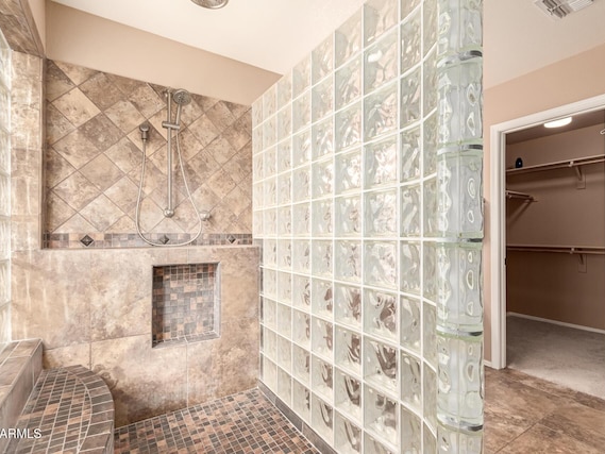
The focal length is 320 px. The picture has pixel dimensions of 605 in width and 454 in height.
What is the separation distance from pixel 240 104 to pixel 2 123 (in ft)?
4.43

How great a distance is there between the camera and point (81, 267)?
168 centimetres

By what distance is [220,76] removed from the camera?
2.30m

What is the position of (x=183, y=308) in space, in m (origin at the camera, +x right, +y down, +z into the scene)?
(-0.77, 0.53, 2.05)

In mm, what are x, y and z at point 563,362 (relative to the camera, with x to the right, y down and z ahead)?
(2126, 1102, 2552)

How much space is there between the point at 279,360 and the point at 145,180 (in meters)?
1.41

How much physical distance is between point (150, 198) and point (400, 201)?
5.31ft

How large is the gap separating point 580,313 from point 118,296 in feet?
14.7

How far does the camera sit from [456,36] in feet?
2.50

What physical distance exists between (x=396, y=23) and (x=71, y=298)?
1956 mm

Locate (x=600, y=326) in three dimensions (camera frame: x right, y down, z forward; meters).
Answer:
(3.18, 1.07, 3.34)

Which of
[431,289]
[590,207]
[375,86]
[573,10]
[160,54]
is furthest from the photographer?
[590,207]

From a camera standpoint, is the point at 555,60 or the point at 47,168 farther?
the point at 555,60

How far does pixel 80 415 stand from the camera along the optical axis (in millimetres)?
1246

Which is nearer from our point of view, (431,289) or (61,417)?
(431,289)

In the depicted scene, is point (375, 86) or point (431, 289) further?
point (375, 86)

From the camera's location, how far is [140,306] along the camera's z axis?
1813mm

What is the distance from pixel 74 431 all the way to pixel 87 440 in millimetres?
97

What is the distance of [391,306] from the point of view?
115 cm

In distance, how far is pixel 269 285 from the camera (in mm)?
2075

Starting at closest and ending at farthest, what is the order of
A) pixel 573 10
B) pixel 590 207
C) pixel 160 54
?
pixel 573 10, pixel 160 54, pixel 590 207

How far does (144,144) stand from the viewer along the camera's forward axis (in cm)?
201

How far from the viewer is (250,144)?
238cm
